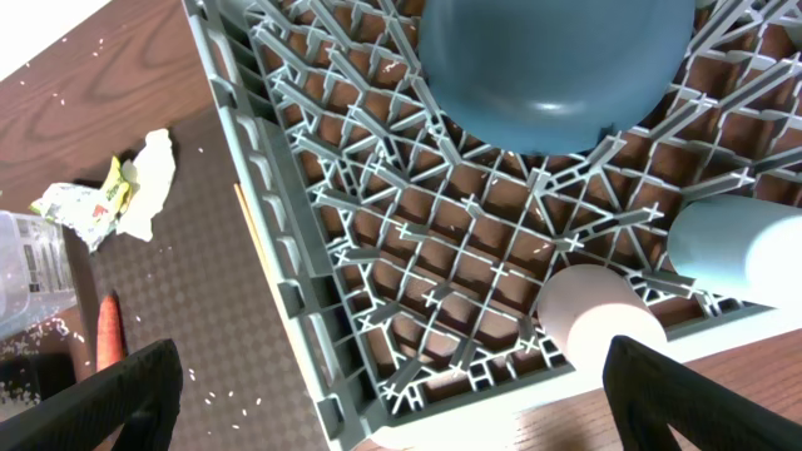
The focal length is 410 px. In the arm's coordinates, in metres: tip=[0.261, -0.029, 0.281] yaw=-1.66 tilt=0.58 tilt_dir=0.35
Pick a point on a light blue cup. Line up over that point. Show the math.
Light blue cup: at (736, 233)
Where the gripper would land: (483, 289)
Gap right in the image ~ 0.158 m
Gap up in the image ~ 0.042 m
Image right, in the arm's axes = (cos(yaw), sin(yaw)) = (cos(-1.66), sin(-1.66)) = (-0.089, -0.996)
Image up, in the arm's axes = (-sin(yaw), cos(yaw)) = (0.996, -0.089)
Move = gap right * image right + gap up * image up = 0.158 * (-0.089, -0.996) + 0.042 * (0.996, -0.089) = (0.028, -0.161) m
Target = tip + move = (0.261, -0.029) + (0.028, -0.161) = (0.289, -0.190) m
Length of the move = sqrt(0.028**2 + (-0.161)**2) = 0.163 m
Lined up already (within 0.02 m)? 0.163 >= 0.02, so no
